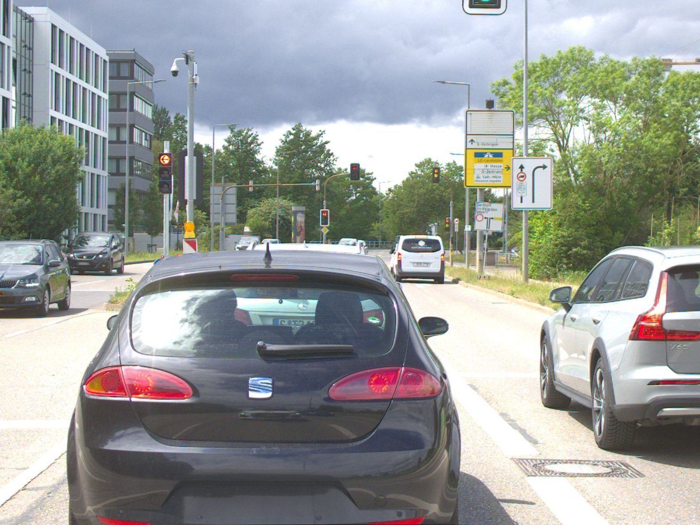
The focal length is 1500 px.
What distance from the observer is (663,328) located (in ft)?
33.1

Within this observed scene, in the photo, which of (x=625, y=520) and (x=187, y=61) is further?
(x=187, y=61)

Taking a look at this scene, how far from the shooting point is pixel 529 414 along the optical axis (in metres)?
13.2

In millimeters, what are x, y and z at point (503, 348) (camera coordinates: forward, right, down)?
(21571, 2208, 1224)

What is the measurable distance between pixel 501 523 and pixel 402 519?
6.69 feet

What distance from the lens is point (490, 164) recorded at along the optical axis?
67413 millimetres

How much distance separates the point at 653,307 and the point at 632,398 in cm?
63

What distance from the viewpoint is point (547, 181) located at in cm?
4618

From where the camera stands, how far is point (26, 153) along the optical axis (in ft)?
198

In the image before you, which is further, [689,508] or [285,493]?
[689,508]

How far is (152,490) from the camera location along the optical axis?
20.0ft

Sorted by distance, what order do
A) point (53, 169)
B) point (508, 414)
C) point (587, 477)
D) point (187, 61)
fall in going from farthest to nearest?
point (53, 169) > point (187, 61) > point (508, 414) > point (587, 477)

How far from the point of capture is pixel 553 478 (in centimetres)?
964

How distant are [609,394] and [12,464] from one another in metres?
4.29

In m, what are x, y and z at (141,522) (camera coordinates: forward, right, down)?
(6.11, -0.85, 1.05)

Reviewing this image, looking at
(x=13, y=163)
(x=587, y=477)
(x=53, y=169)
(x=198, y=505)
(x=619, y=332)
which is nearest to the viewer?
(x=198, y=505)

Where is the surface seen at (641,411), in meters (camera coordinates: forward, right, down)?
(10.14, 1.97, 1.00)

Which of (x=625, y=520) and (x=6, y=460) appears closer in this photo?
(x=625, y=520)

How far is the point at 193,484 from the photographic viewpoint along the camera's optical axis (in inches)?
239

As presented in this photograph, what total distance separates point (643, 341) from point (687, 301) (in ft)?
1.35

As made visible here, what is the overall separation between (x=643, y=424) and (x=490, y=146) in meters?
57.7

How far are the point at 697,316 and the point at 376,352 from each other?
160 inches

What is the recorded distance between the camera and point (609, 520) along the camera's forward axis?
827 cm
